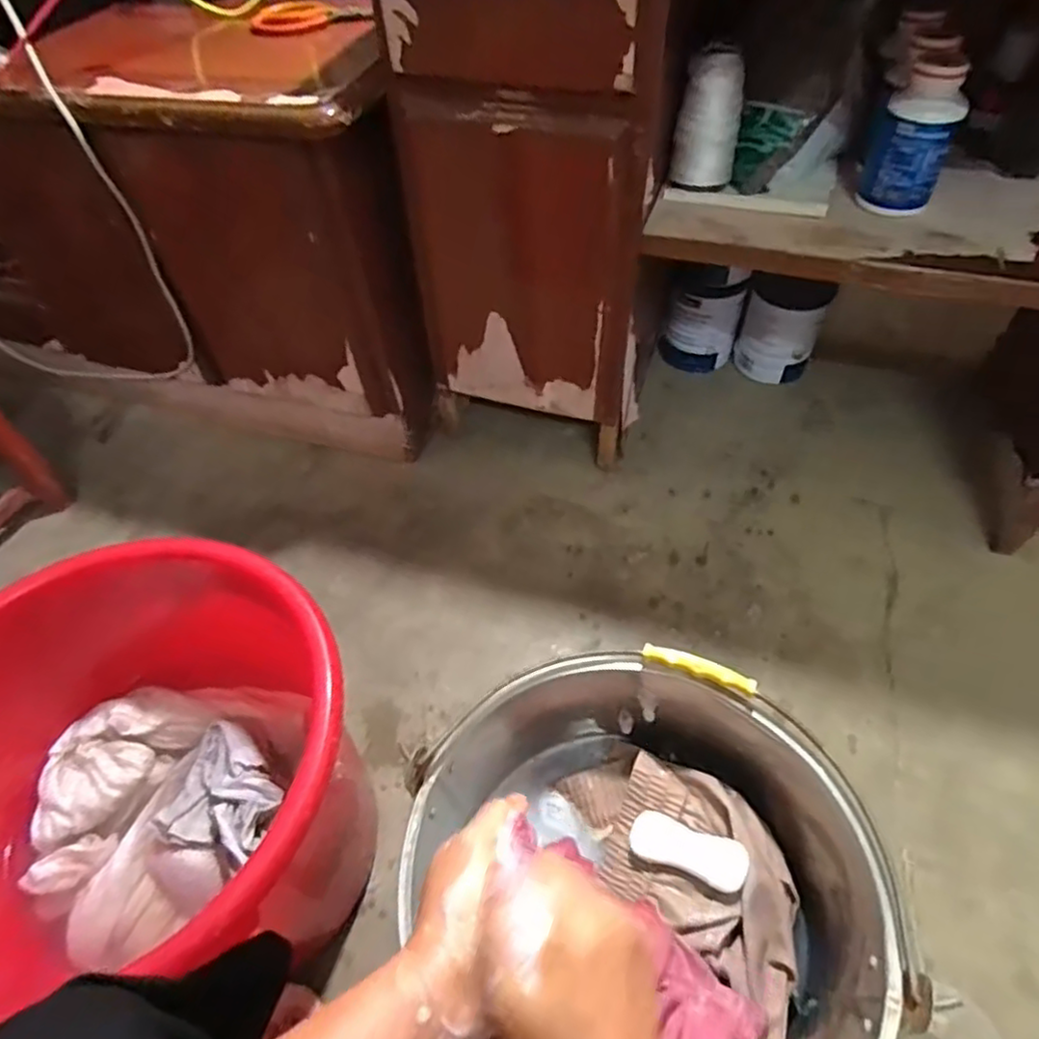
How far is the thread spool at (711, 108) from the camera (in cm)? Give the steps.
Edge pixels: (721, 42), (695, 191)
Actual span ≈ 16.6 cm
Span in pixels = √((721 − 695)² + (191 − 42)²) = 151 px
Focal length ≈ 660 px
Distance = focal length × actual span / span in pixels = 660 × 16.6 / 151 = 72.6 cm
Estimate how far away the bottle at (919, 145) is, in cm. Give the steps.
Edge pixels: (957, 56), (887, 215)
Actual span ≈ 17.9 cm
Span in pixels = √((957 − 887)² + (215 − 56)²) = 174 px
Distance = focal length × actual span / span in pixels = 660 × 17.9 / 174 = 67.9 cm
